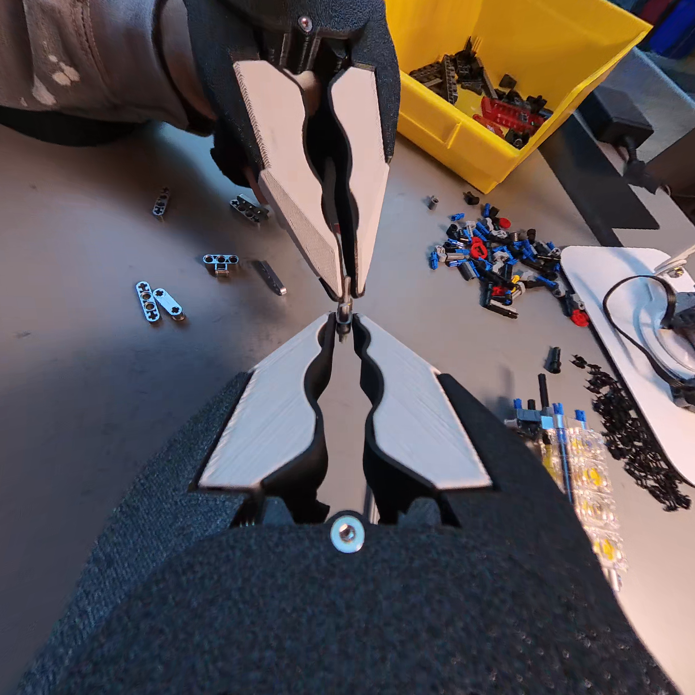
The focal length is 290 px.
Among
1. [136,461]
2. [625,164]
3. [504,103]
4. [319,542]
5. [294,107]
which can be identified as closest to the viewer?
[319,542]

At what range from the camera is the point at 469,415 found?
0.08 meters

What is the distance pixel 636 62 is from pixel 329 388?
484.8 centimetres

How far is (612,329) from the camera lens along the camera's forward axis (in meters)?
0.26

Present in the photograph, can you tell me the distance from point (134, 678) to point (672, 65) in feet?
17.99

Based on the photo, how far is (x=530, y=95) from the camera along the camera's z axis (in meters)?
0.41

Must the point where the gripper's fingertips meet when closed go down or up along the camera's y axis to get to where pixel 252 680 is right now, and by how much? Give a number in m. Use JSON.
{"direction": "down", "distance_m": 0.057}

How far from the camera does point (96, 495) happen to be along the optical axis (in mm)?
143

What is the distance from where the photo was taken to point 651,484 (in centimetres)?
20.5

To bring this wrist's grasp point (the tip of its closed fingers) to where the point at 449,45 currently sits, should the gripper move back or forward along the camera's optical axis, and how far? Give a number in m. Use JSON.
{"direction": "forward", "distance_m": 0.252}

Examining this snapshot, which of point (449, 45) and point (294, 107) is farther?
point (449, 45)

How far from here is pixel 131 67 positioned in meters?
0.18

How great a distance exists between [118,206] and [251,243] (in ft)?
0.32

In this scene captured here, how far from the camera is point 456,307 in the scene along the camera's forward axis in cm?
23.9

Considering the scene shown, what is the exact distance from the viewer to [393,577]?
4.7cm

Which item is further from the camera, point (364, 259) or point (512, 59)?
point (512, 59)

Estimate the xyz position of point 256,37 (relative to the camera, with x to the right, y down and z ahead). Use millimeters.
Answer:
(-38, -130, 122)

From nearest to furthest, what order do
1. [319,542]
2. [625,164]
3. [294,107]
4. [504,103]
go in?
[319,542], [294,107], [504,103], [625,164]

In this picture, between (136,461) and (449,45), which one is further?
(449,45)

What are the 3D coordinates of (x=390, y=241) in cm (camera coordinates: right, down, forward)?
(3.7, -9.3, 25.6)

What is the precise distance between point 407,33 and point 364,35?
29.3 cm

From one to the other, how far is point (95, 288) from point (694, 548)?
425 millimetres

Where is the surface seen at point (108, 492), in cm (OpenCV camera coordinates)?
(-11.8, 7.2, 14.4)

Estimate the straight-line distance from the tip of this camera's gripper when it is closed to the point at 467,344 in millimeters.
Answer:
119

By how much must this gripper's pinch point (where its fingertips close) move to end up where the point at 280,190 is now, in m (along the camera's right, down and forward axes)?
(-0.029, -0.053, -0.027)

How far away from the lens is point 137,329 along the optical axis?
181mm
